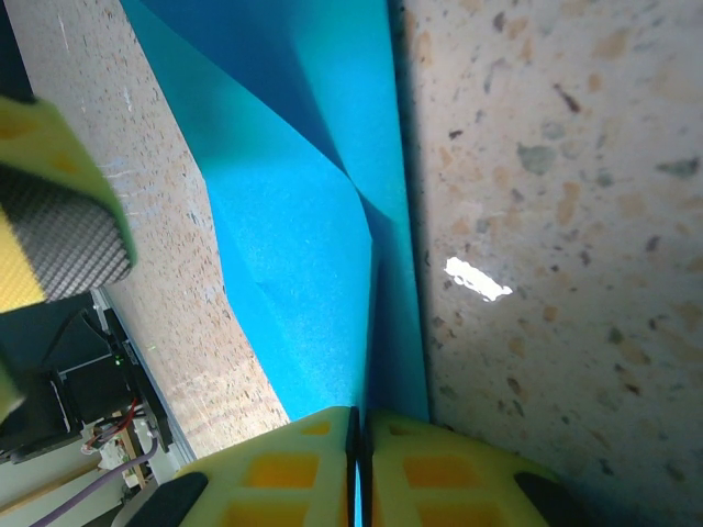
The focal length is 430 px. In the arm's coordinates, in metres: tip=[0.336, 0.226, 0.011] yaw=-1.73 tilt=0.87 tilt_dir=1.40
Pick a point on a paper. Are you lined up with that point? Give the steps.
Paper: at (308, 220)
Spot straight below the gripper: (380, 413)
Offset right in the picture ≈ -0.018 m
Offset up in the picture ≈ 0.043 m
Picture right, in the arm's axes = (cos(yaw), sin(yaw)) = (cos(-1.73), sin(-1.73)) = (-0.159, -0.987)
Picture up, in the arm's axes = (-sin(yaw), cos(yaw)) = (0.987, -0.159)
Move = offset right * picture right + offset up * picture up = -0.018 * (-0.159, -0.987) + 0.043 * (0.987, -0.159) = (0.045, 0.011) m
Target = tip + move = (0.336, 0.226) + (0.045, 0.011) = (0.381, 0.237) m
Distance to move = sqrt(0.045^2 + 0.011^2) = 0.046 m
Lined up (within 0.02 m)? 0.046 >= 0.02, so no
